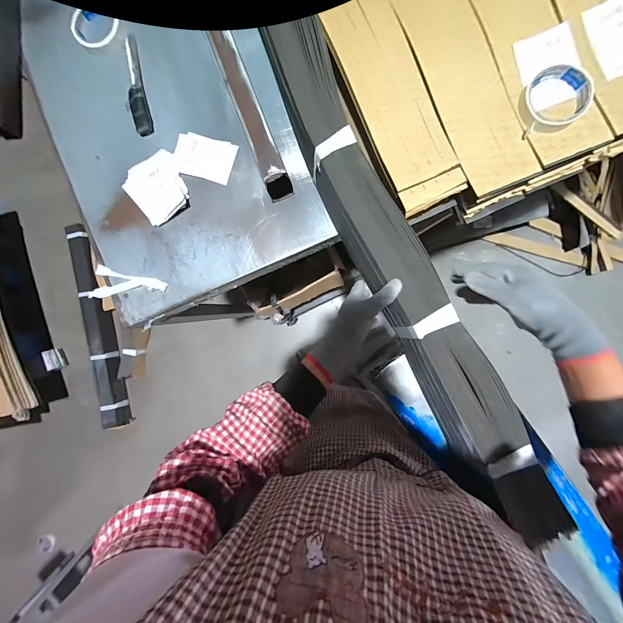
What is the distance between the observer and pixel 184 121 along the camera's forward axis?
0.52 m

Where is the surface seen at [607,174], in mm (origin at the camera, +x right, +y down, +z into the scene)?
(1114, -515, 1033)

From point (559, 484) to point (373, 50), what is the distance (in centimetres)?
75.8

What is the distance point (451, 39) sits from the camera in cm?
40.8

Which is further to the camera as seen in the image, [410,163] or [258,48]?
[258,48]

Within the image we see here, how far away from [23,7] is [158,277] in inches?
23.98

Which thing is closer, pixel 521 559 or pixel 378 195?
pixel 521 559

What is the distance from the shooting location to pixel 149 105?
51.6cm

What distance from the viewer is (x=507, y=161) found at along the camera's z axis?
404 millimetres

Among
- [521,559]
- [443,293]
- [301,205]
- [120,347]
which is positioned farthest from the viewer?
[120,347]

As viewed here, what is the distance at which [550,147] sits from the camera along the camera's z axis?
397 mm

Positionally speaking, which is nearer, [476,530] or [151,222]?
[476,530]

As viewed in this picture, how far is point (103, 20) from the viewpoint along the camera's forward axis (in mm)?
532

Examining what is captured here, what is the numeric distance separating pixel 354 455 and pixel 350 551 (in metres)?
0.20

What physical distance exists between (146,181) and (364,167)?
414 millimetres

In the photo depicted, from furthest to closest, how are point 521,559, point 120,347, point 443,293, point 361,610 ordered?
point 120,347 > point 443,293 > point 521,559 > point 361,610

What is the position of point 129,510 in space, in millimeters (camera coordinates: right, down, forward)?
(-141, 155, 214)

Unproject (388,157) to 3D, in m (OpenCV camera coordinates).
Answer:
(0.117, -0.234, 0.418)

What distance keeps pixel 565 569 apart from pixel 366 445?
0.42 metres

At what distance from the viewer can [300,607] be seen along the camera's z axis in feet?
0.49

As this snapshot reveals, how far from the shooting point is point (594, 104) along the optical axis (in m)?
0.39

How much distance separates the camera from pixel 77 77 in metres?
0.53

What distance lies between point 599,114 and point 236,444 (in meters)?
0.65
